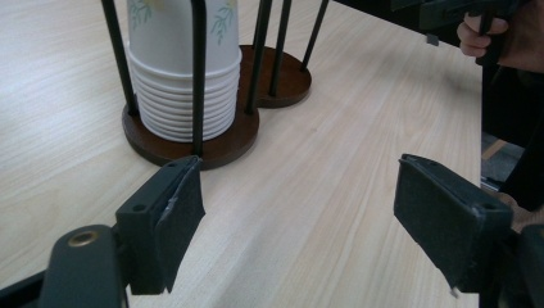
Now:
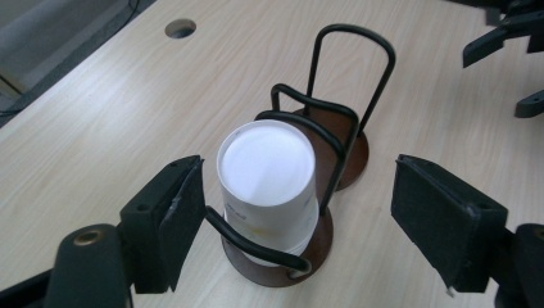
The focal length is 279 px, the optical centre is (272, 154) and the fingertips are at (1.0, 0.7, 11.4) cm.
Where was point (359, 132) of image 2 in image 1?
[303, 68]
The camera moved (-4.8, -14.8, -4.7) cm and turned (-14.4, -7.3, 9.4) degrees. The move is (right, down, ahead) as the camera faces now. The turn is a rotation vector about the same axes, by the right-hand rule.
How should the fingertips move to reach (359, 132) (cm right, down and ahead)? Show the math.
Same point in image 1: (303, 68)
Lens distortion: small
With the camera's turn undone = (303, 68) rotated by (14.4, 7.3, -9.4) degrees = (323, -28)
Shift in y = -28 - 132 = -160 px
Pixels from centre = -28 - 154 = -182 px
Depth = (focal length * move down - pixels from centre * move ahead) / shift = (279 * (-14.8) - (-182) * (-4.7)) / (-160) = (-4129.2 - 855.4) / (-160) = -4984.6 / (-160) = 31.2 cm
Right of the camera = (x - centre x) * depth / focal length = (359 - 272) * 31.2 / 279 = 9.7 cm
Down from the camera = (y - centre y) * depth / focal length = (132 - 154) * 31.2 / 279 = -2.5 cm
Offset = (right, down, depth) - fingertips = (9.7, -2.5, 31.2) - (1.0, 0.7, 11.4) = (8.7, -3.2, 19.8) cm
Would closing now pinch that exact spot? no
